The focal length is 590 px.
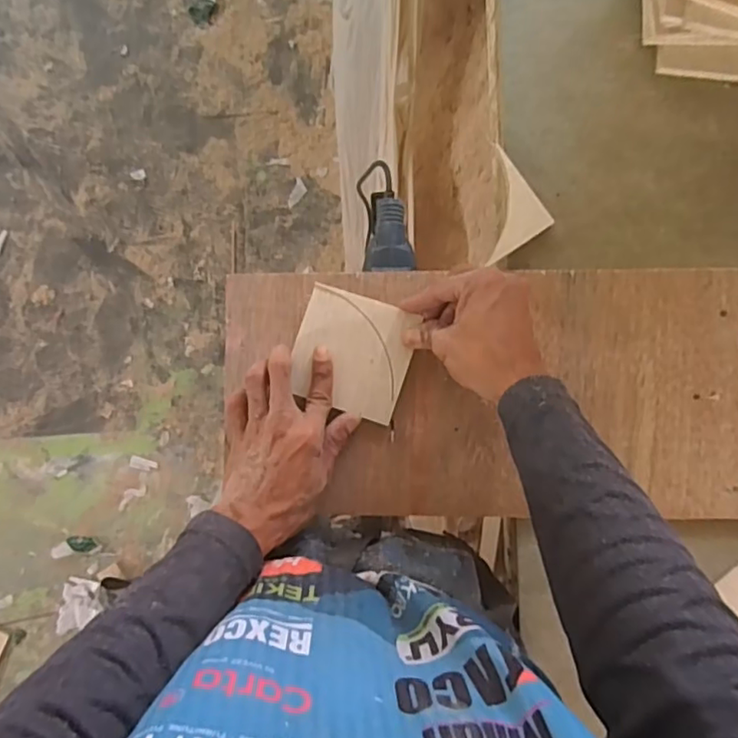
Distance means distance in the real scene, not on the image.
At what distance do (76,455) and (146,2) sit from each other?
1011 mm

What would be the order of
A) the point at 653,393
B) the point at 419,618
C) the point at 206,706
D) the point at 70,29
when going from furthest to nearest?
the point at 70,29 > the point at 653,393 > the point at 419,618 > the point at 206,706

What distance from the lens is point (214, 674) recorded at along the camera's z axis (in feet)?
1.08

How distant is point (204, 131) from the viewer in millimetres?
1283

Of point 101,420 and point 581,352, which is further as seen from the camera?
point 101,420

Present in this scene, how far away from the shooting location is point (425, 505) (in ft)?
1.70

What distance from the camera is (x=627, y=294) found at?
1.697 feet

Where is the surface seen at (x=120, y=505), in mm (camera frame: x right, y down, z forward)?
(-544, 297, 1287)

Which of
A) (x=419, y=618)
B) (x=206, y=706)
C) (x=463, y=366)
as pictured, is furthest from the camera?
(x=463, y=366)

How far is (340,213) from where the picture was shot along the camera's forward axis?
4.257 feet

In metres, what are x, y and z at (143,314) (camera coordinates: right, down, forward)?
(-0.503, -0.123, 1.297)

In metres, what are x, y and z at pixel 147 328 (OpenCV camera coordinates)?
(-0.491, -0.090, 1.296)

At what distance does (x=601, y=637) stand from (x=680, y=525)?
229mm

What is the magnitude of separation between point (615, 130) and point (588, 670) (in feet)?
1.44

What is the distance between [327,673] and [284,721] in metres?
0.04

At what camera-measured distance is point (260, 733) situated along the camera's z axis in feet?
0.99

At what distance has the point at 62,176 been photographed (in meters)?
1.28

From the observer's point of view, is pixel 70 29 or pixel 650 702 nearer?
pixel 650 702

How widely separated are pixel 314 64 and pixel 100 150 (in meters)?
0.51

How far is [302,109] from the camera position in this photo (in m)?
1.29

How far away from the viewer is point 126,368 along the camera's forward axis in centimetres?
129.4

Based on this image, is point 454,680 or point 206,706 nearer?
point 206,706

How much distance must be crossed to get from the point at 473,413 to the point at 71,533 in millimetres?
1124
